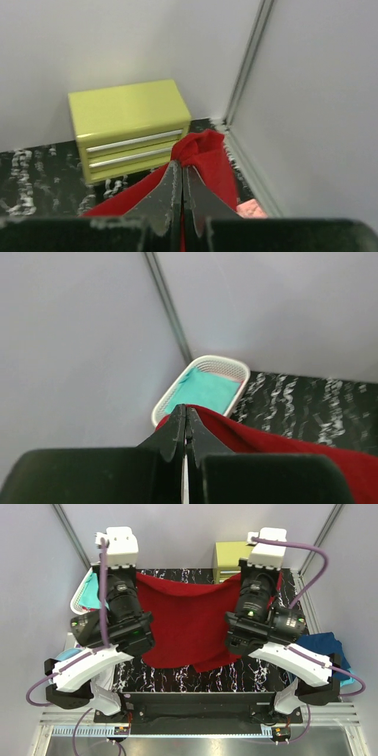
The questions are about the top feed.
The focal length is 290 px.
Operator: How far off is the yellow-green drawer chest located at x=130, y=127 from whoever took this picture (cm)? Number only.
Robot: 66.9
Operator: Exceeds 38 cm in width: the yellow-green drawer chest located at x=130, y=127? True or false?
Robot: false
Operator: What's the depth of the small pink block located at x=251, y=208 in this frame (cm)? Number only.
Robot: 69.6
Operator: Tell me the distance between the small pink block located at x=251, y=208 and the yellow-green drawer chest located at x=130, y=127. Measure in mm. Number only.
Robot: 349
